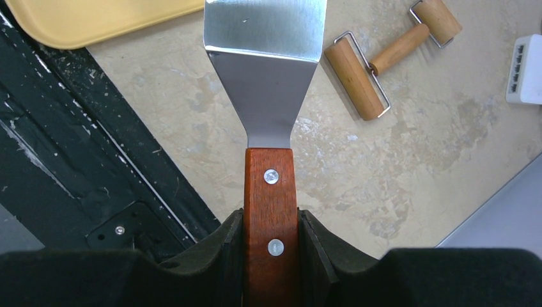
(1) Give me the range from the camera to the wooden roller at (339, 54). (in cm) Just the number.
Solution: 32.6
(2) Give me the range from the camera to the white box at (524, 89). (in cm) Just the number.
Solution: 43.3
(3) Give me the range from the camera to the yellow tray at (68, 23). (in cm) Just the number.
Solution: 26.1
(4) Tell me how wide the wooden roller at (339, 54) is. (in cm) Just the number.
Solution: 2.9
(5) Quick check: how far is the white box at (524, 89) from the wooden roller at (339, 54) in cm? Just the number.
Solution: 33.5
